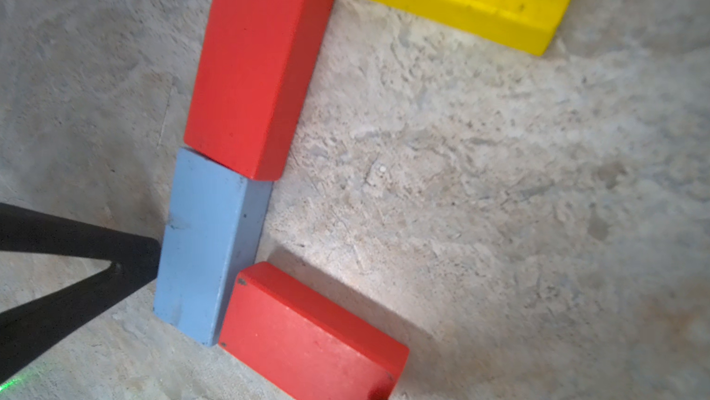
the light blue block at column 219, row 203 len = 0.06 m
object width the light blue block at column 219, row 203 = 0.03 m
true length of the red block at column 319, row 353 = 0.06 m
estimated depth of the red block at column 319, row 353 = 0.10 m
